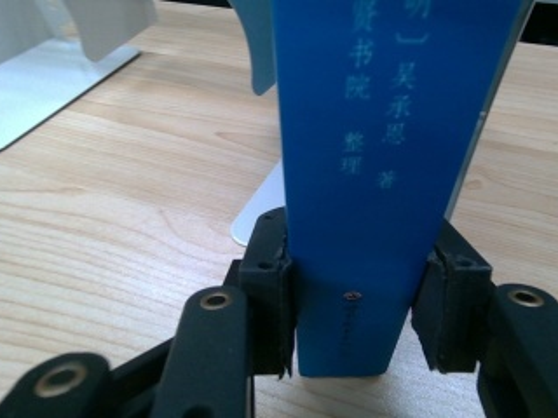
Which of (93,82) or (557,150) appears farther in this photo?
(93,82)

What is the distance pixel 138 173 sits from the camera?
0.646 ft

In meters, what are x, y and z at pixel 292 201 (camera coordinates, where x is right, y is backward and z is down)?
(0.002, -0.065, -0.001)

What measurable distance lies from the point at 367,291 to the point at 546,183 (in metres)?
0.148

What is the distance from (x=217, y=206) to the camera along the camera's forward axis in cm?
17.7

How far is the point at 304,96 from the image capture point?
5.3cm

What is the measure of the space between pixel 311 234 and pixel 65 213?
0.152 metres

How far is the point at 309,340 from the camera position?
3.52 inches

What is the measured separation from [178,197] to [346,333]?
0.119 m

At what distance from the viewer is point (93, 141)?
0.717ft

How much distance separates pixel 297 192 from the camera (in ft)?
0.208

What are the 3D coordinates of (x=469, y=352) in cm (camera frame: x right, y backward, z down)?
(3.8, -7.2, 2.9)

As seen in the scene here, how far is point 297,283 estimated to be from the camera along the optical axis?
0.077 meters

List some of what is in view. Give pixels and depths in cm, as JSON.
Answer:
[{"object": "book", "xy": [382, 175], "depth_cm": 6.0}, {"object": "white bookend plate", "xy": [25, 82], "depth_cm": 26.8}]

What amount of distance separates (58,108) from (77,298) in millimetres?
145

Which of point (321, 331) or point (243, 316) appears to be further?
point (321, 331)

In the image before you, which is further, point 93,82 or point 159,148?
point 93,82

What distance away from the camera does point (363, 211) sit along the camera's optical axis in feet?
0.213
